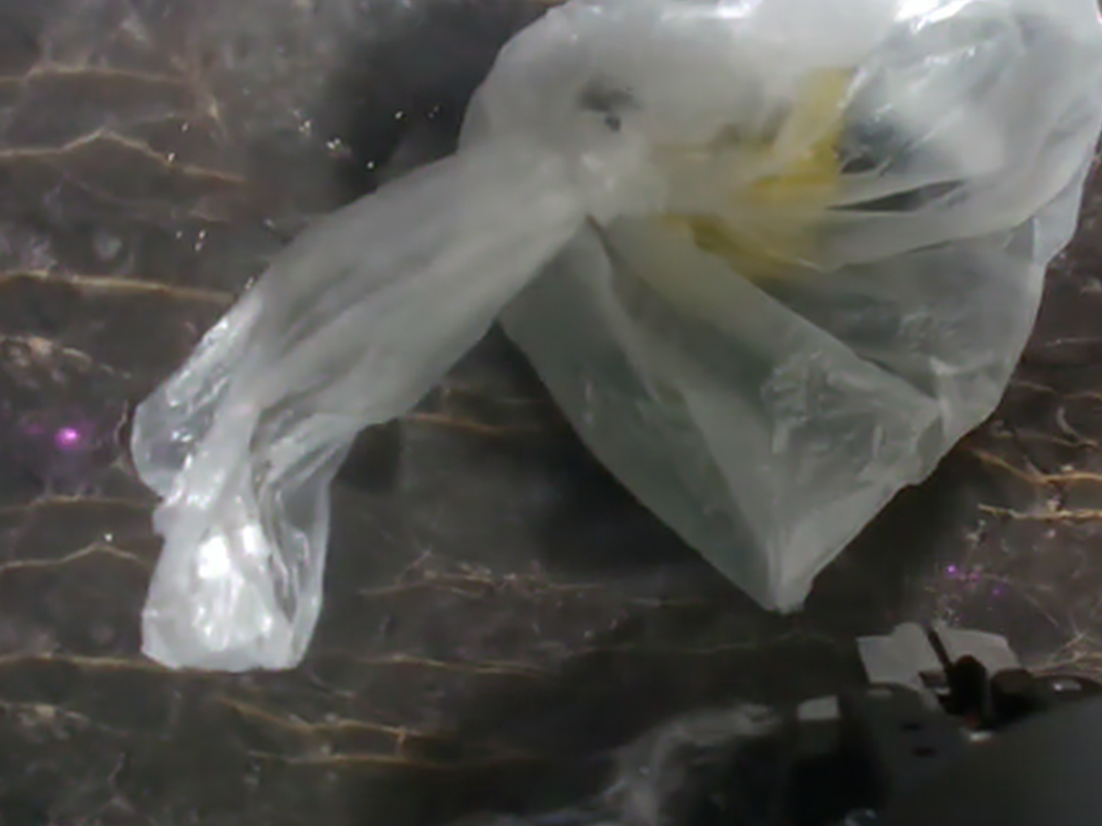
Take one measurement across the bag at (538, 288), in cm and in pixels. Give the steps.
True size ≈ 22.7 cm
Opposite edges: (236, 308), (1050, 255)
Apparent size = √((1050 − 236)² + (308 − 255)²) = 816 px
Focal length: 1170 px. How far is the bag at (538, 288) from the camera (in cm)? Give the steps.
Distance = focal length × true size / apparent size = 1170 × 22.7 / 816 = 32.5 cm
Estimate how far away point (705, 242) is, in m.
0.314
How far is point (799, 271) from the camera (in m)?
0.330
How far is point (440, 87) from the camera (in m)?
0.371
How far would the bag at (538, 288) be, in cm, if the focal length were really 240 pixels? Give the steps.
Distance = focal length × true size / apparent size = 240 × 22.7 / 816 = 6.7 cm
